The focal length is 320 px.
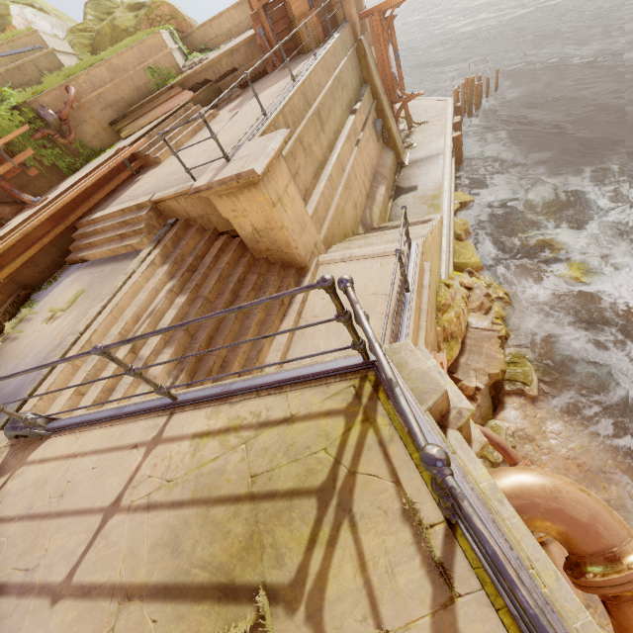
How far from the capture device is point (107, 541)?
2604 mm

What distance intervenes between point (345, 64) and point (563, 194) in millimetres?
10068

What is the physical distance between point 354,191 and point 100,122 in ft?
29.4

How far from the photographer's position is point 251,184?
5.50m

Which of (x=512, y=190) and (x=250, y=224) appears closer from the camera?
(x=250, y=224)

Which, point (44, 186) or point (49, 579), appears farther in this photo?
point (44, 186)

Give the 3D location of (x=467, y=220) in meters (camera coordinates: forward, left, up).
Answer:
(14.30, -6.82, 4.36)

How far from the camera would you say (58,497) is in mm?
3123

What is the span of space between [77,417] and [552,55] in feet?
108

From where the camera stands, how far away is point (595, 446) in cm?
719

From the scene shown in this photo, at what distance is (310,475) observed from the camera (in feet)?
7.54

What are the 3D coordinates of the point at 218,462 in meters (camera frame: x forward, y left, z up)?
(2.67, 0.83, -1.23)

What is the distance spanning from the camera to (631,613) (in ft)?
7.64

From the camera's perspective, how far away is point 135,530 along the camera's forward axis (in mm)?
2564

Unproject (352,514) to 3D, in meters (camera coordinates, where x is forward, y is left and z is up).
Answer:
(2.03, -0.23, -1.27)

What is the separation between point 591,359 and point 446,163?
32.1 ft

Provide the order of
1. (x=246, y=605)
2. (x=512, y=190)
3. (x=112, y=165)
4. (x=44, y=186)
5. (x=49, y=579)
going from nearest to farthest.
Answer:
(x=246, y=605), (x=49, y=579), (x=112, y=165), (x=44, y=186), (x=512, y=190)

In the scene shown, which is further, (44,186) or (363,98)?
(363,98)

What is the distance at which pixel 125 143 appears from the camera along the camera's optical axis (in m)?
9.91

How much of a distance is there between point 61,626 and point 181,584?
1.03 metres

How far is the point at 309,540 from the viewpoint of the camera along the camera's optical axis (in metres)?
2.04

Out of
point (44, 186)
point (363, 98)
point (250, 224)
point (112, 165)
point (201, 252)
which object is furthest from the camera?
point (363, 98)

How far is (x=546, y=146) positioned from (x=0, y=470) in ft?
72.9
